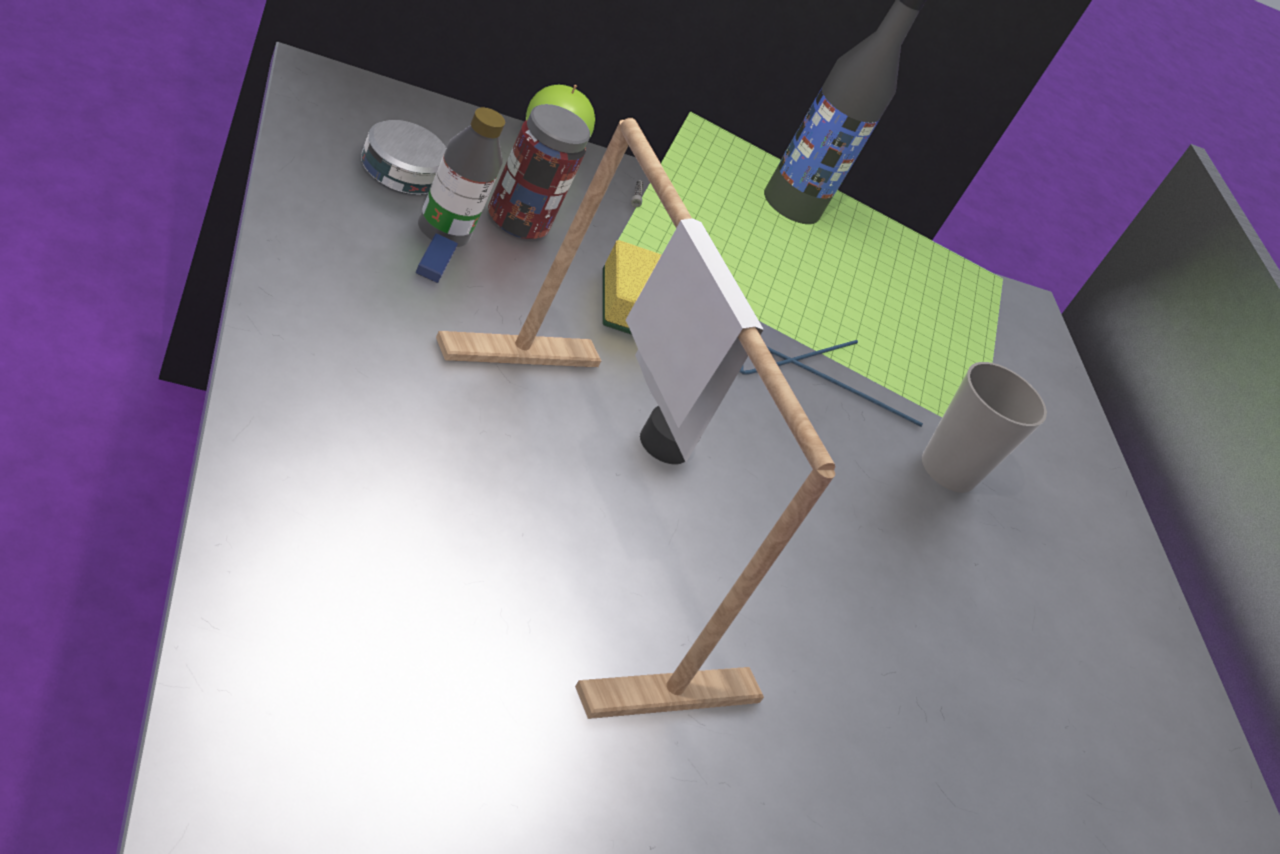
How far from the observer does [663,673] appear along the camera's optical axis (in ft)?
3.969

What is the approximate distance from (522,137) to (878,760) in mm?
689

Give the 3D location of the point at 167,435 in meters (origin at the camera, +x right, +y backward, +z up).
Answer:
(-0.716, -2.332, -0.013)

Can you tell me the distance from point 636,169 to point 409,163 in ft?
1.090

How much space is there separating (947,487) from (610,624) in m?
0.479

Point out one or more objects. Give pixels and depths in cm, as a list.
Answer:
- block [436, 258]: 147.1 cm

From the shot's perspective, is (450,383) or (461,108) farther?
(461,108)

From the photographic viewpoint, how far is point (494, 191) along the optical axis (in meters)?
1.570

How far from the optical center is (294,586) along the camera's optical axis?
1136mm

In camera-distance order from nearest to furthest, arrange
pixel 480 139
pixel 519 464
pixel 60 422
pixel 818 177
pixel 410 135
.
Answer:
pixel 519 464 → pixel 480 139 → pixel 410 135 → pixel 818 177 → pixel 60 422

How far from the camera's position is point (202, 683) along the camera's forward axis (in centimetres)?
104.4

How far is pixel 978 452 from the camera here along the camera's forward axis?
1.524 meters

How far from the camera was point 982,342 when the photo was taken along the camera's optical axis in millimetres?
1808

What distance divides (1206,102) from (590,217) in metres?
4.632

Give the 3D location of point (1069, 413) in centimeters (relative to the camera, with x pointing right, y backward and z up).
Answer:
(49.5, -177.3, 1.6)

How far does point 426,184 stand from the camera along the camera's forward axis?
1546 millimetres

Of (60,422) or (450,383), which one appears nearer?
(450,383)

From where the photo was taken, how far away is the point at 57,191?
262.4 centimetres
